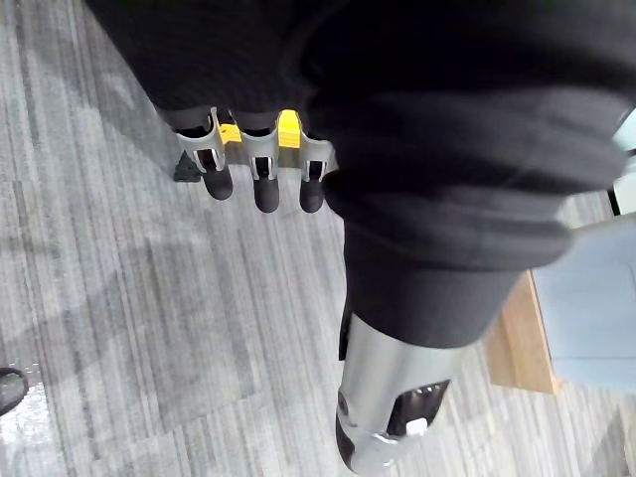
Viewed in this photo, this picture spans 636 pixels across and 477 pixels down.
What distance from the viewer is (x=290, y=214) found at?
0.694 m

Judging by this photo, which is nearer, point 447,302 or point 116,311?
point 447,302

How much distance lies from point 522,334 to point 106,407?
1.243 m

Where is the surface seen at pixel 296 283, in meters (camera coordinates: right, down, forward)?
(-0.064, 0.080, 0.676)

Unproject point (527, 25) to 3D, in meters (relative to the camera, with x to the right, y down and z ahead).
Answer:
(0.026, -0.028, 0.038)

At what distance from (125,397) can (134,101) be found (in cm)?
51.4

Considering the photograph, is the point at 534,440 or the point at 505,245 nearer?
the point at 505,245

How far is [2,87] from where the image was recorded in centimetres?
46.0

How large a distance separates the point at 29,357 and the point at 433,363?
597mm

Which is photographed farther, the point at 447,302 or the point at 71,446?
the point at 71,446

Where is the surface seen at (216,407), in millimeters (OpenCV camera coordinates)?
(-199, 291, 552)

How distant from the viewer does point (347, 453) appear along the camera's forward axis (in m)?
0.112

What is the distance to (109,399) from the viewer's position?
0.477 metres

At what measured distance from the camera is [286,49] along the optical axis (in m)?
0.052

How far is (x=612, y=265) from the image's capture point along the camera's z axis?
0.872 metres

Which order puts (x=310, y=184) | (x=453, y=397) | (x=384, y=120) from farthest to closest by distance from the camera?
(x=453, y=397) → (x=310, y=184) → (x=384, y=120)

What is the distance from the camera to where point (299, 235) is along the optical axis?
69.8 cm

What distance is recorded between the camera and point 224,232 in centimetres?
60.5

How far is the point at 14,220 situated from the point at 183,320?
28.8 centimetres

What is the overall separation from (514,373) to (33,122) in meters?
1.520

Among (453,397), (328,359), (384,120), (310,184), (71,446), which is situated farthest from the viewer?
(453,397)

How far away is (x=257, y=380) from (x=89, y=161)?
492mm

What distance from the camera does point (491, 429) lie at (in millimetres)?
1007
